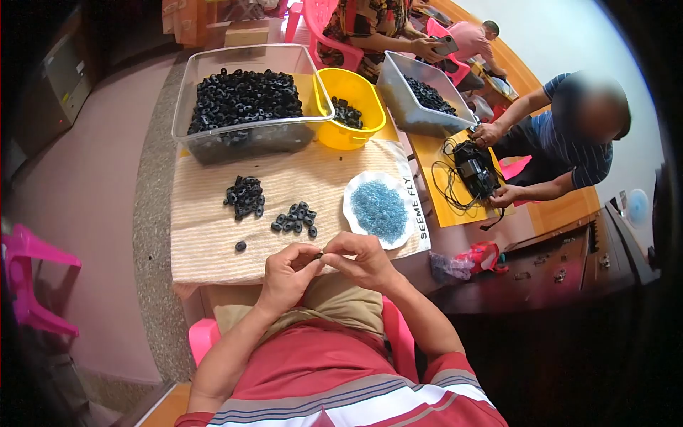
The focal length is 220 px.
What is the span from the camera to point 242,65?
115.3cm

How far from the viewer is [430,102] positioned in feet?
1.949

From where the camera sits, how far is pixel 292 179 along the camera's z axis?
461mm

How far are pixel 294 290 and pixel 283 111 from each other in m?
0.400

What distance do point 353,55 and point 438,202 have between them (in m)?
0.735

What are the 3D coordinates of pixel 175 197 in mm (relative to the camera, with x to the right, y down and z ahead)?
(-339, -42, 370)

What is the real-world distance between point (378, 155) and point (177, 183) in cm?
50.1

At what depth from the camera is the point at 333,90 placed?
57.2 cm

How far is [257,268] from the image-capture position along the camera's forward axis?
0.385 metres

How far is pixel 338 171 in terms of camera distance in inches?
20.14

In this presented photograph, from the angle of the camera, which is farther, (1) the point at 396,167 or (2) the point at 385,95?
(2) the point at 385,95

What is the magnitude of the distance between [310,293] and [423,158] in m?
0.525

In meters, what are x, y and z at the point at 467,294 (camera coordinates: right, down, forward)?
(0.770, 0.455, 1.066)

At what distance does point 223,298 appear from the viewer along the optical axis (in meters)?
0.394

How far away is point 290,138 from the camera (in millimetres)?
422

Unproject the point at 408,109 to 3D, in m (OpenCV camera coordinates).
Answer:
(0.208, -0.310, 0.548)

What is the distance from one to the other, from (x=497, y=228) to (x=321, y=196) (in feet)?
5.487

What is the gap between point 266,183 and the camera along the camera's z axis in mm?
444

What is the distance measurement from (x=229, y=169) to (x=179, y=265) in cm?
22.0
